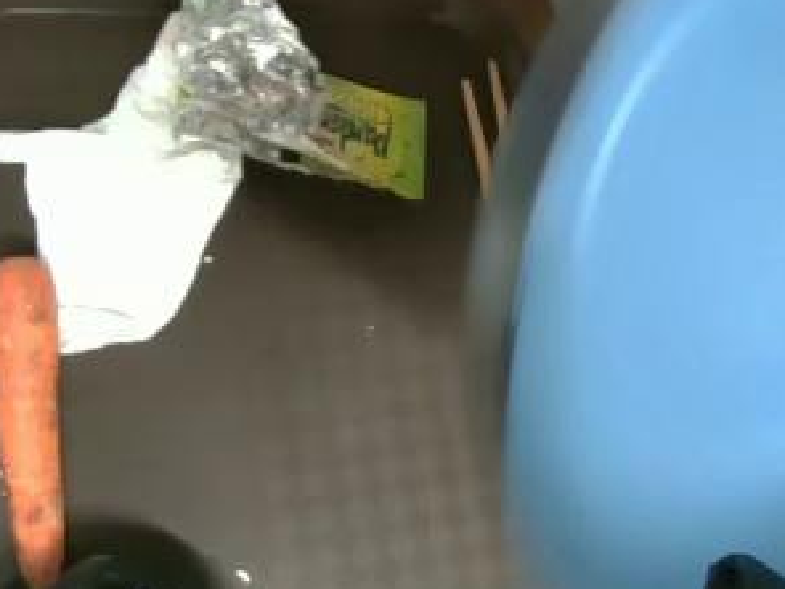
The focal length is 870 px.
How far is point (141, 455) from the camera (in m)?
0.369
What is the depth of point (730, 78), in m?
0.189
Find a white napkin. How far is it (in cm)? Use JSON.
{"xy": [131, 189], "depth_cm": 37.9}
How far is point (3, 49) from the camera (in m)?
0.395
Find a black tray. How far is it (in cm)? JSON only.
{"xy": [285, 455], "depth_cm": 38.6}
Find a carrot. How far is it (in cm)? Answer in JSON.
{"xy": [19, 306], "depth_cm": 34.4}
